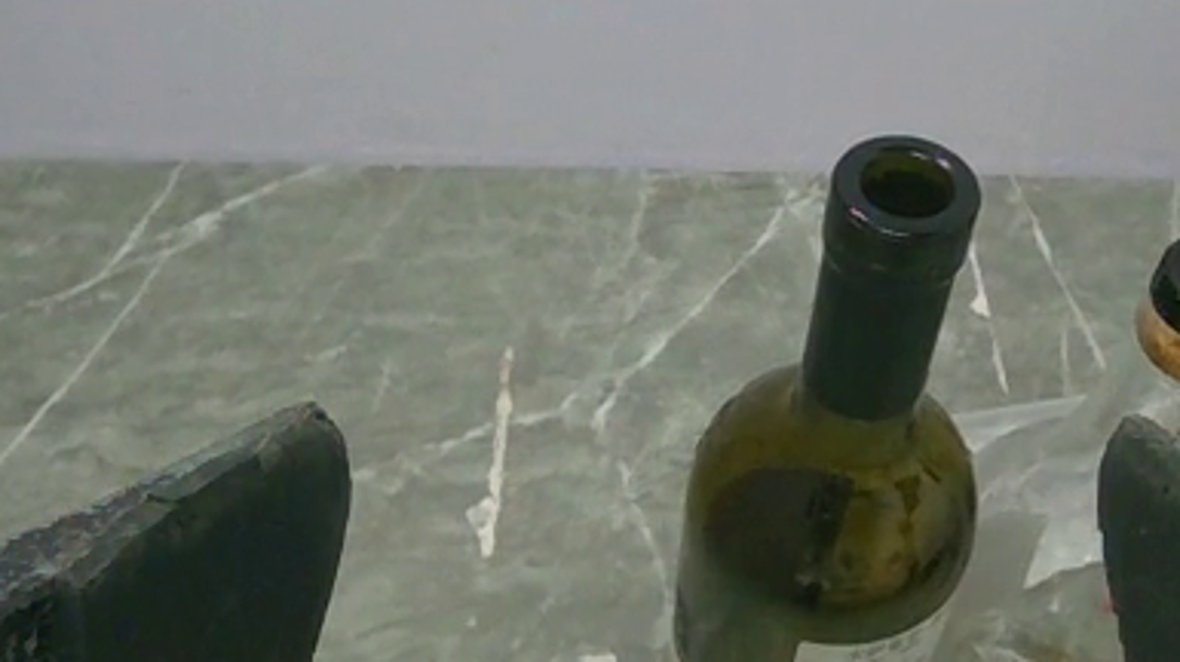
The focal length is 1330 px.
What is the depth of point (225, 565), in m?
0.113
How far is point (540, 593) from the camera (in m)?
0.510
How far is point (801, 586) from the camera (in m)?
0.311
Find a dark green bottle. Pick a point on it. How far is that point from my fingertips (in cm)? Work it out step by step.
Where the fingertips would meet: at (717, 437), depth ≈ 14.9 cm
Dark green bottle: at (826, 550), depth ≈ 30.8 cm
Forward = object depth - fingertip depth = 30.8 - 14.9 = 15.9 cm
Right of the fingertips ≈ 1.9 cm
Down from the fingertips ≈ 4.5 cm
Total distance = √(forward² + right² + down²) = √(15.9² + 1.9² + 4.5²) = 16.6 cm
